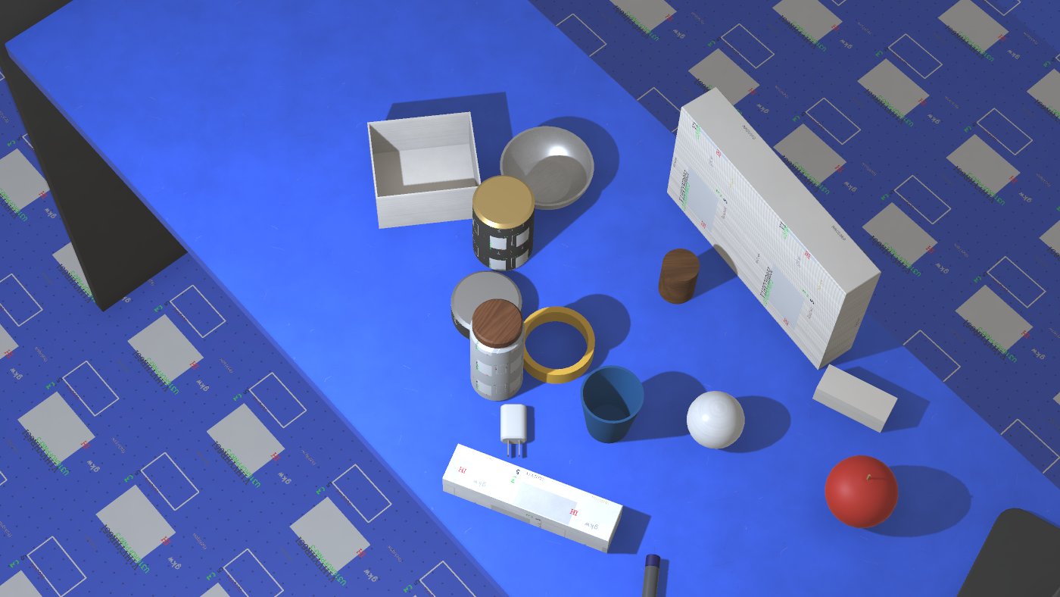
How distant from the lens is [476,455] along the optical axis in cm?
206.3

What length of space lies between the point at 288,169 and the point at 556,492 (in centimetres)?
55.9

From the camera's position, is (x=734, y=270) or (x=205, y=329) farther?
(x=205, y=329)

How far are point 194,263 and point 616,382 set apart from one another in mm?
1183

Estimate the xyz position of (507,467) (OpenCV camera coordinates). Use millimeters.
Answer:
(-25, 191, 2058)

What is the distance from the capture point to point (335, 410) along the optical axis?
2.149m

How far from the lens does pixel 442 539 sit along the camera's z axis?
9.313 feet

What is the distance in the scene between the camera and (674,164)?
221.6 centimetres

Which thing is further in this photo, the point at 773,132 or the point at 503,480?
the point at 773,132

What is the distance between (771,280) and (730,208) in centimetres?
9.8

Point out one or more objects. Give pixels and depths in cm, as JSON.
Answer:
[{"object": "box", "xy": [770, 229], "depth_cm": 207.7}, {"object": "bowl", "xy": [550, 165], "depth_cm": 229.0}]

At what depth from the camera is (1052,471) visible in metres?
2.916

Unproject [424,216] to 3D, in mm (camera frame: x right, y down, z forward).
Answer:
(-130, -101, 2235)

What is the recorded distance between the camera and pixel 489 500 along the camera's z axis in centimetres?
205.2

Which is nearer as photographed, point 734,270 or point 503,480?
point 503,480

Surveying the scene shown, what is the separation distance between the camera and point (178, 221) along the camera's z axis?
2.245m

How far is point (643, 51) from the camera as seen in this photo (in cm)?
328.8

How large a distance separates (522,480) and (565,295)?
10.51 inches
